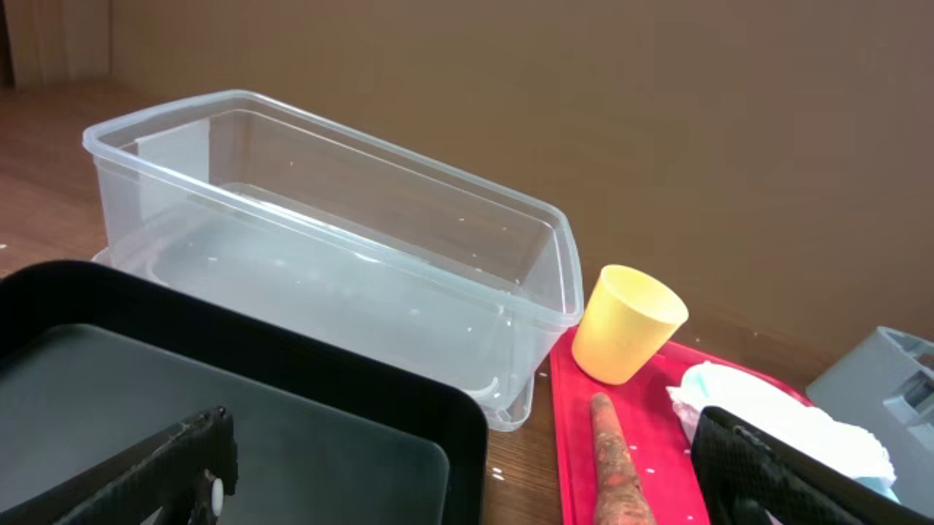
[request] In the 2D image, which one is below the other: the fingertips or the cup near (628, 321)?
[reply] The fingertips appear below the cup near (628, 321) in the 2D image.
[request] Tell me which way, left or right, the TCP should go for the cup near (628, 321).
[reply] I'd say right.
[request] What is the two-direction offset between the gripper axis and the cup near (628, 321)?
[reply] To center the cup near (628, 321) on the tool axis, the gripper moves 12.5 cm to the right and 13.1 cm down.
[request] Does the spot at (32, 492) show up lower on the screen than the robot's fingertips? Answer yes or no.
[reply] Yes.
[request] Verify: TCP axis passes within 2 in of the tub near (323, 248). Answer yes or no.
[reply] No.
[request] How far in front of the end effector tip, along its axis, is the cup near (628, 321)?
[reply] That'd be 24.1 cm.
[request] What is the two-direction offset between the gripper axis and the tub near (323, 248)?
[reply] Shift 8.7 cm to the left and 4.5 cm down.
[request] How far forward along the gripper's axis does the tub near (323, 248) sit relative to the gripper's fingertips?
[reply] 18.9 cm more.
